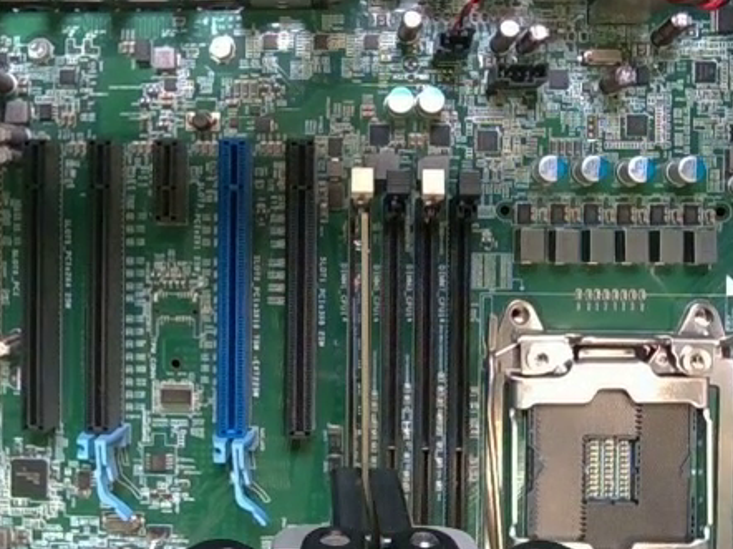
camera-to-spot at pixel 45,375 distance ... 198 mm
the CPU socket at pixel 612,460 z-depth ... 209 mm
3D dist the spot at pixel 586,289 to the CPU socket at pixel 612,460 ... 53 mm
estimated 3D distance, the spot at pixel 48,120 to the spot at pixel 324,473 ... 142 mm
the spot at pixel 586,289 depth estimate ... 208 mm
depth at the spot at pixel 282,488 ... 207 mm
